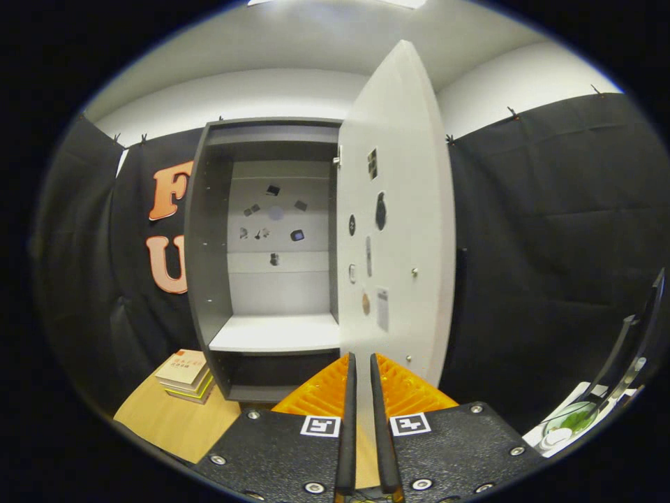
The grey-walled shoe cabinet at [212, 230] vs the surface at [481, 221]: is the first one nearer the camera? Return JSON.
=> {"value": true}
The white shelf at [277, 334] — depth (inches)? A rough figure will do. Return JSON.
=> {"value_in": 21}
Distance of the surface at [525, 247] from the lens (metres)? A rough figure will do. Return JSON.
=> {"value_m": 0.75}
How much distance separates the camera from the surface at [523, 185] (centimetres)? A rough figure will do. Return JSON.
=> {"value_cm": 73}
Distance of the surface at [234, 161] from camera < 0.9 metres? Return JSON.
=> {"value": true}
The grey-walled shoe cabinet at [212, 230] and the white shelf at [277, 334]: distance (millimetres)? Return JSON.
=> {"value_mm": 351}
